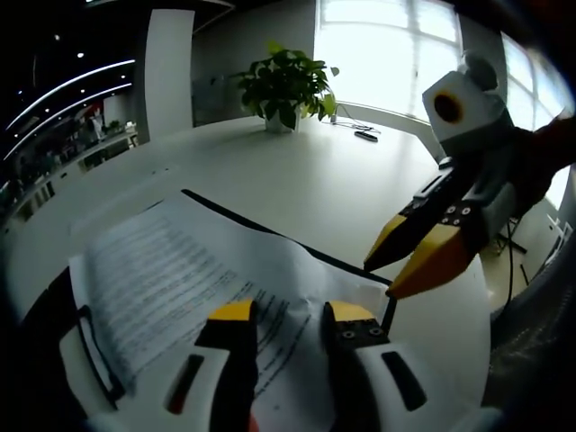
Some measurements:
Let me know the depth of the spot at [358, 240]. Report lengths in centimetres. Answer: approximately 19.4cm
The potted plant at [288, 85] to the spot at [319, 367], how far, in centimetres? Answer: approximately 67.1cm
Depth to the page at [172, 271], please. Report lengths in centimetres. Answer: approximately 13.6cm
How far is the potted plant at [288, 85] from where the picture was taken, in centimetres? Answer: approximately 51.5cm
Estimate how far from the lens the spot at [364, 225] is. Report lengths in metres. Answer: approximately 0.215m
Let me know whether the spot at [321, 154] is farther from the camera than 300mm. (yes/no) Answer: yes
